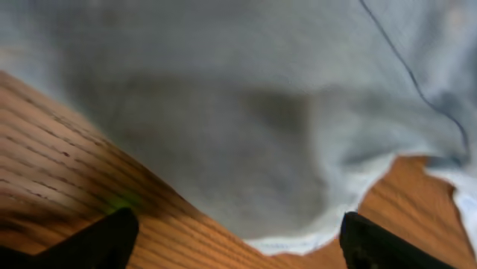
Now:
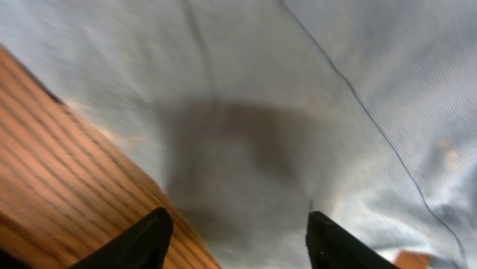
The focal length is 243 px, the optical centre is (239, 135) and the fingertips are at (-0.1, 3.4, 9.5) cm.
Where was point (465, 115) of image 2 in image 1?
out of view
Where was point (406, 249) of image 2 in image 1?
[400, 152]
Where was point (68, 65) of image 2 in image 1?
out of view
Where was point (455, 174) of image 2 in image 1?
[456, 46]
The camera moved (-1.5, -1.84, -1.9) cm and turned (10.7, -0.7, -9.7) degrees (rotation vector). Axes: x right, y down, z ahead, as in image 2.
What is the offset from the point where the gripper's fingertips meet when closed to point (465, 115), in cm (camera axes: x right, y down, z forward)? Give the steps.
In image 1: out of view, so can't triangulate
Depth ≈ 9.0 cm
Right of the camera = (x - centre x) × depth / focal length = (465 - 239) × 9.0 / 243 = 8.4 cm
Down from the camera = (y - centre y) × depth / focal length = (115 - 135) × 9.0 / 243 = -0.7 cm
Offset = (right, down, depth) - fingertips = (8.4, -0.7, 9.0) - (-0.1, 3.4, 9.5) = (8.5, -4.1, -0.5) cm
Between the fingers? no
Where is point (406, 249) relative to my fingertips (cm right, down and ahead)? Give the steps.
In image 1: (400, 152)
Lens distortion: small
Without the rotation = (400, 152) rotated by (-10.7, 0.7, 9.7) degrees = (402, 228)
Parallax in y = 228 - 249 = -21 px
Pixels from centre = 228 - 135 = 93 px
Depth = (focal length × move down - pixels from centre × move ahead) / parallax = (243 × (-1.84) - 93 × (-1.9)) / (-21) = (-447.12 - (-176.7)) / (-21) = -270.42 / (-21) = 12.9 cm
Right of the camera = (x - centre x) × depth / focal length = (406 - 239) × 12.9 / 243 = 8.9 cm
Down from the camera = (y - centre y) × depth / focal length = (249 - 135) × 12.9 / 243 = 6.1 cm
Offset = (right, down, depth) - fingertips = (8.9, 6.1, 12.9) - (-0.1, 3.4, 9.5) = (9.0, 2.7, 3.4) cm
Between the fingers? no
